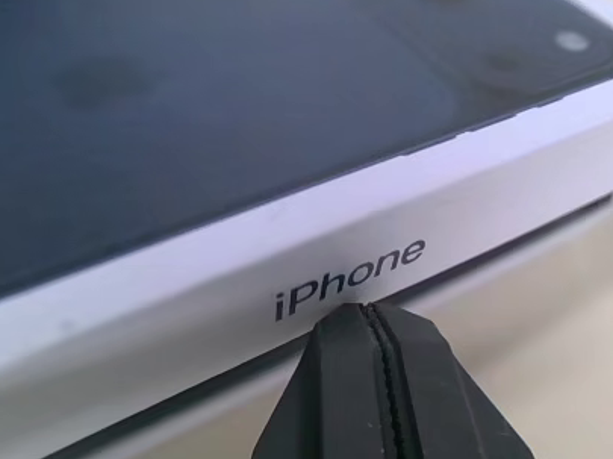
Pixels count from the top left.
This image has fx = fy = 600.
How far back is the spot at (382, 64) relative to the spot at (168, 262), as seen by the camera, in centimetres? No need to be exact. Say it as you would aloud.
three centimetres
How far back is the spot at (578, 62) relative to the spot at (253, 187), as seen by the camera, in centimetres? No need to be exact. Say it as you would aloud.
three centimetres
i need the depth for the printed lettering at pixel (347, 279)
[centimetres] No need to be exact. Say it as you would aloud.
nine centimetres
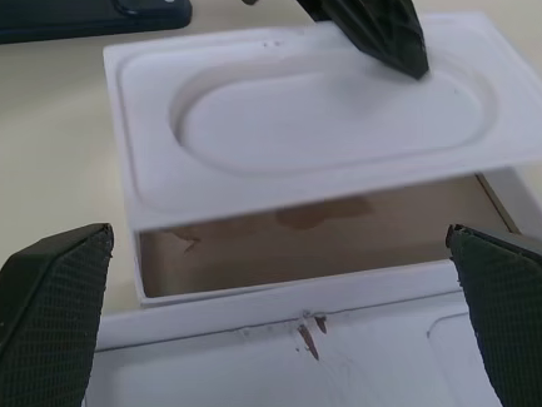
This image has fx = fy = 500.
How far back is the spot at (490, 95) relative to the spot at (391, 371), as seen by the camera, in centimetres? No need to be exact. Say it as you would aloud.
three centimetres
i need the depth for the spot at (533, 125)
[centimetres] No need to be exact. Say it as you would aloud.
twenty centimetres
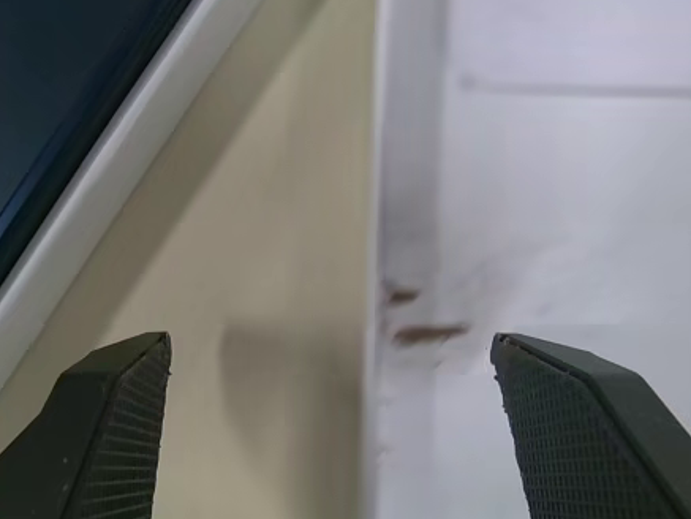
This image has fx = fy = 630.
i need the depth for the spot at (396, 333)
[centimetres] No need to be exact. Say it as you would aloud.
twelve centimetres
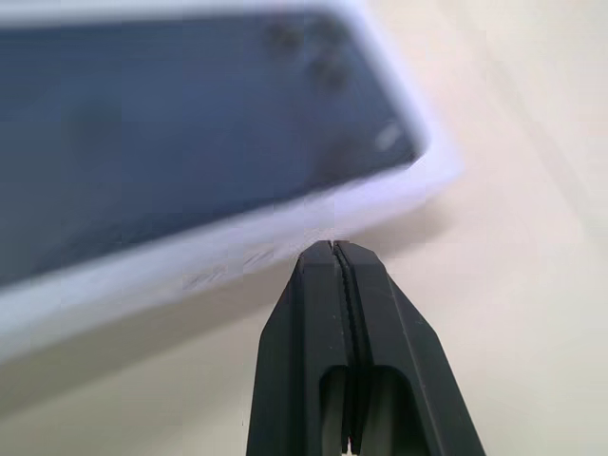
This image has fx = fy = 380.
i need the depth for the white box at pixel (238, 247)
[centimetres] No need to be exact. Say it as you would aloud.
ten centimetres
